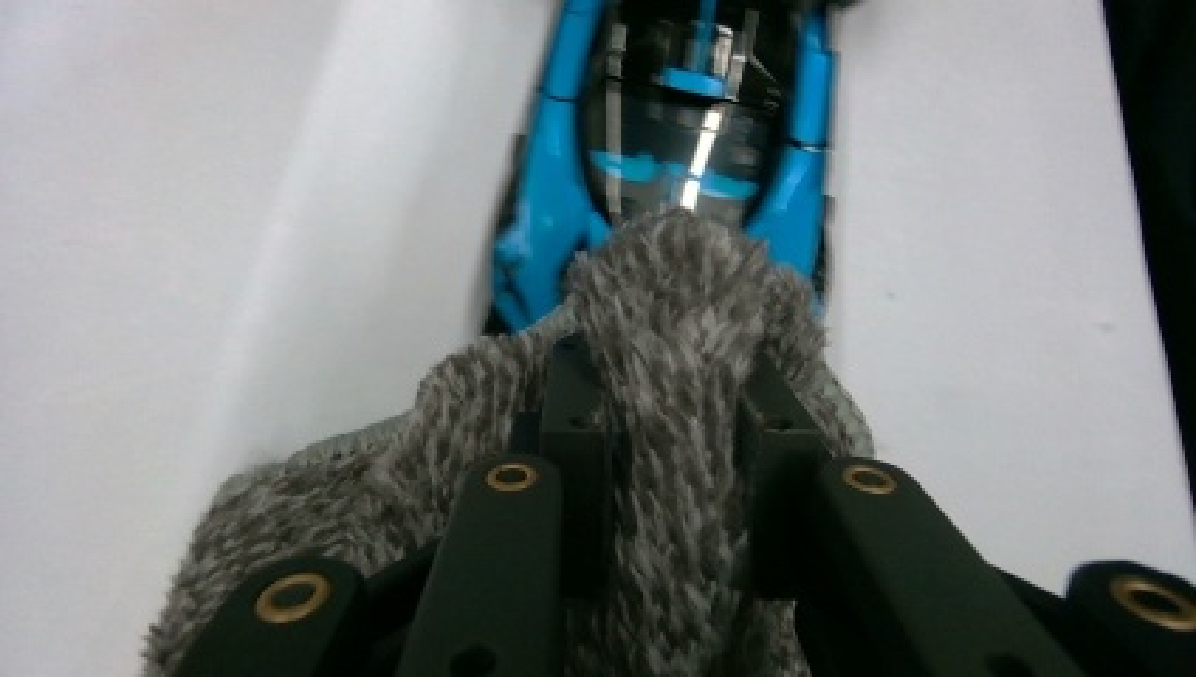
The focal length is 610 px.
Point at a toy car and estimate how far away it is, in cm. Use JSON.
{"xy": [684, 119], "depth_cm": 14.5}
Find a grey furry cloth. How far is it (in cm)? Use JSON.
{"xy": [684, 303], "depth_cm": 8.5}
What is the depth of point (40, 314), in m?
0.134
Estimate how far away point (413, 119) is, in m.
0.153
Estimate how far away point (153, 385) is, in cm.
13.1
